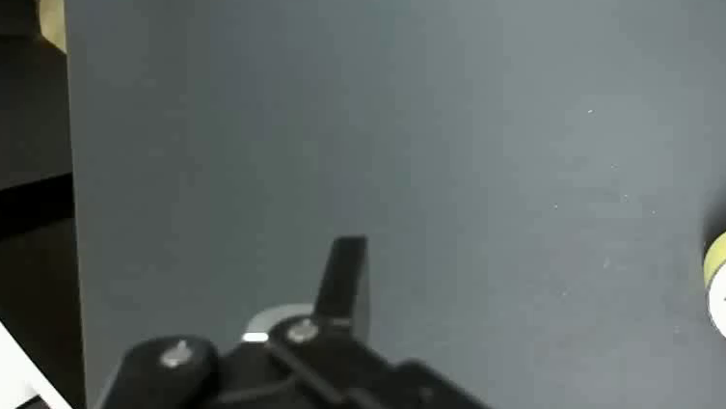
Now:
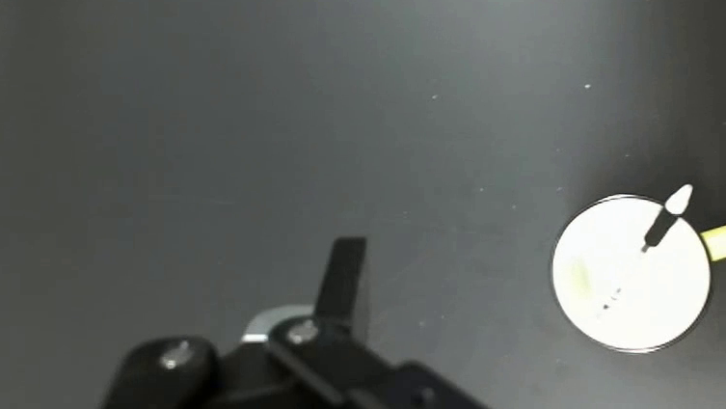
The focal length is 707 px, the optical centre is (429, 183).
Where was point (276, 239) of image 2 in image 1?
[431, 214]
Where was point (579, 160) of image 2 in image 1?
[716, 176]
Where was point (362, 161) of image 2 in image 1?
[516, 156]
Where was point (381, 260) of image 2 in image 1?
[529, 240]
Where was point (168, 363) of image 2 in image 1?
on the gripper
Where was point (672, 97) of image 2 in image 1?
out of view
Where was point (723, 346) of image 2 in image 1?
out of view
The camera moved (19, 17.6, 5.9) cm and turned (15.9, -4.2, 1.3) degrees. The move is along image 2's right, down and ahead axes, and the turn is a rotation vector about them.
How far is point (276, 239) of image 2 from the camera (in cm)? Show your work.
Match in image 1: (431, 214)
Lens distortion: small
Corrected for the turn = (431, 214) rotated by (-15.9, 4.2, -1.3) degrees = (488, 418)
Parallax in x = 488 − 276 = 212 px
Pixels from centre = 488 − 429 = 59 px
Depth = (focal length × move right − pixels from centre × move ahead) ÷ parallax = (707 × 19 − 59 × 5.9) ÷ 212 = (13433 − 348.1) ÷ 212 = 13084.9 ÷ 212 = 61.7 cm
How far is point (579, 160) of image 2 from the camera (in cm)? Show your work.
Match in image 1: (716, 176)
Lens distortion: small
Corrected for the turn = (716, 176) rotated by (-15.9, 4.2, -1.3) degrees = (792, 372)
Parallax in x = 792 − 579 = 213 px
Pixels from centre = 792 − 429 = 363 px
Depth = (focal length × move right − pixels from centre × move ahead) ÷ parallax = (707 × 19 − 363 × 5.9) ÷ 213 = (13433 − 2141.7) ÷ 213 = 11291.3 ÷ 213 = 53.0 cm
